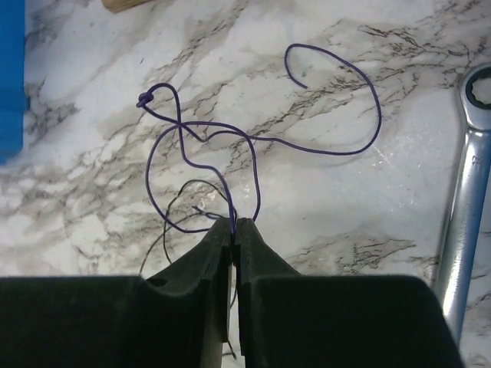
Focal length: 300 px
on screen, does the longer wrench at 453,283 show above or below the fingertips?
Below
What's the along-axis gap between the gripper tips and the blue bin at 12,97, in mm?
About 176 millimetres
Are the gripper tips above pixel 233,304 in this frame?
Yes
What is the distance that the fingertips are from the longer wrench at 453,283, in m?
About 0.147 metres
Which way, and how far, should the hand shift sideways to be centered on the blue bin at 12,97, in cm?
Left: 22.4 centimetres
